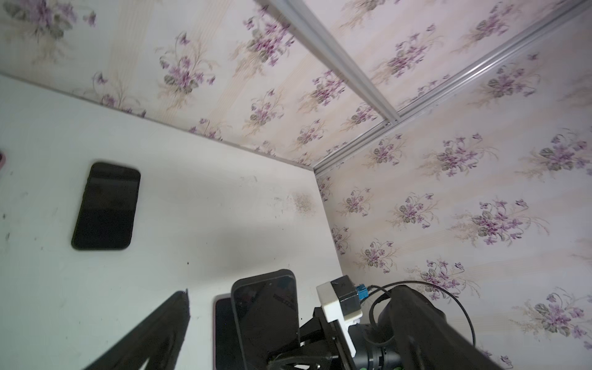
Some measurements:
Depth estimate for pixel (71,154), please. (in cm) I'd say 37 centimetres.
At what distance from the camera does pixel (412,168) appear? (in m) Looks like 0.77 metres.
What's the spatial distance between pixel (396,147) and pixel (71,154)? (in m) Straight line: 0.91 metres.
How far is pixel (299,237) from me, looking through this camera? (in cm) Somewhere near 71 centimetres.
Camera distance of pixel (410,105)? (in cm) 76 centimetres, roughly.
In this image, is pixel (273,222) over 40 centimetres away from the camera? yes
